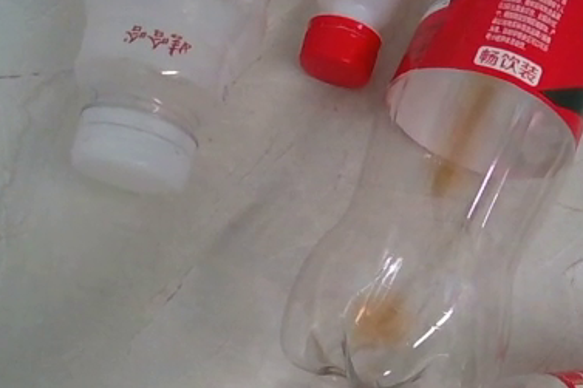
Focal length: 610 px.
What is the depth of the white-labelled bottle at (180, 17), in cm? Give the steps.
Real span ~ 6.0 cm
Edge pixels: (85, 0), (263, 32)
Apparent span = sqrt((263 - 85)**2 + (32 - 0)**2) = 181 px
Distance = focal length * real span / apparent span = 610 * 6.0 / 181 = 20.2 cm
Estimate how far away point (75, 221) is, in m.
0.237
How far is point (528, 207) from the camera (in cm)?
25.2
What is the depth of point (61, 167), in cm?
24.2
